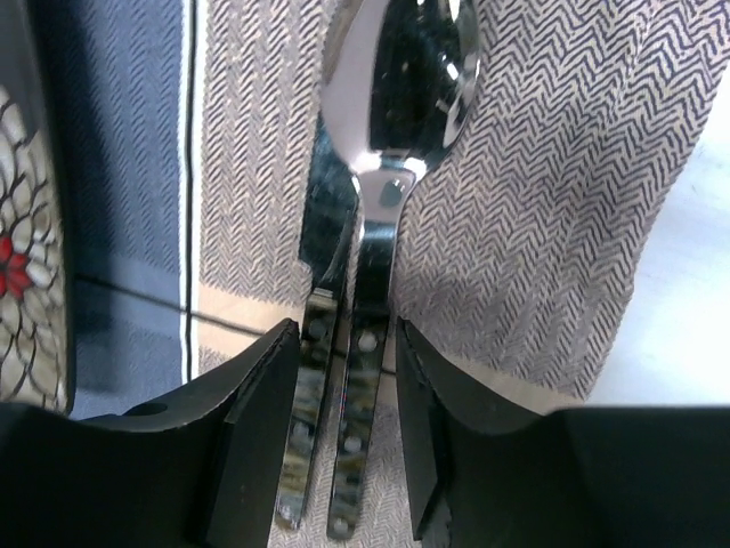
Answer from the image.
Distance of the spot at pixel 708,285 from the lens, in millimeters? -> ~127mm
From where this photo was taken, how far away is the spot at pixel 599,357, in millimeters? -> ~140mm
distance from camera to the spot at pixel 542,33, in millimeters? -> ~114mm
